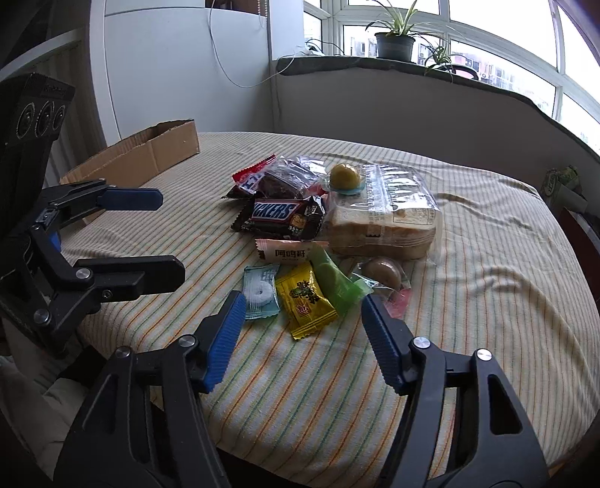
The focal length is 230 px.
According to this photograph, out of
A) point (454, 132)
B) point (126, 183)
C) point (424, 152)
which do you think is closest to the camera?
point (126, 183)

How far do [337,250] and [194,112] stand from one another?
1.922ft

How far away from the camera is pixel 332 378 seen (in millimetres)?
101

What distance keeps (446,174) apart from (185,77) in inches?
24.51

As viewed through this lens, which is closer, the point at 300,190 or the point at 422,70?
the point at 300,190

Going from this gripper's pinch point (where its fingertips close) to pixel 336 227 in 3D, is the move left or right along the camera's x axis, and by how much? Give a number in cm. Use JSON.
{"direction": "right", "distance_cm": 2.2}

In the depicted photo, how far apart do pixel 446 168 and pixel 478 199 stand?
3.48 inches

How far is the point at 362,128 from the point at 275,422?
79.9 cm

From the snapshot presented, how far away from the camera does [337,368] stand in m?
0.10

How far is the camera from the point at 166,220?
21.1 centimetres

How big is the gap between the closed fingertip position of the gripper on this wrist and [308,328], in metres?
0.02

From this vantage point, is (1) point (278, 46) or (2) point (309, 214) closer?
(2) point (309, 214)

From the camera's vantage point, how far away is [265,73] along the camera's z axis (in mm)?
691

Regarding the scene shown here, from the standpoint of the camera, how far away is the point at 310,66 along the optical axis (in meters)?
0.64

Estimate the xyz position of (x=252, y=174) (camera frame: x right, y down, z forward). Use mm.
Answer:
(-47, -61, 216)

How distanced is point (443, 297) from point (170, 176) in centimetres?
36.3

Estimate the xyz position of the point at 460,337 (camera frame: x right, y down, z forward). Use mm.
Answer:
(98, 61, 108)

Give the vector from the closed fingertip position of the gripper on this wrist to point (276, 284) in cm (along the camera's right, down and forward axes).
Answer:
(-1.7, -0.6, 1.8)

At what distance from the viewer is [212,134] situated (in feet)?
1.48

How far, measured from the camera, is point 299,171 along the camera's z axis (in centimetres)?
20.6

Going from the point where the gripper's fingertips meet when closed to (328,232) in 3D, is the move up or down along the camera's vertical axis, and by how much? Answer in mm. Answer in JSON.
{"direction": "up", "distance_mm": 40}

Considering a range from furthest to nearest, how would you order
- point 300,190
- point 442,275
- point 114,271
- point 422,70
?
1. point 422,70
2. point 300,190
3. point 442,275
4. point 114,271

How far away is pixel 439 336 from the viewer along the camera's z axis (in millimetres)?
111

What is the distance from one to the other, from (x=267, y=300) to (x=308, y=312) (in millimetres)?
26

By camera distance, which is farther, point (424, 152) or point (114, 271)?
point (424, 152)

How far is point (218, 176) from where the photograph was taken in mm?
287

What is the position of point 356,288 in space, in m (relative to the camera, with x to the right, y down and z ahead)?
(0.031, 0.028, 0.125)
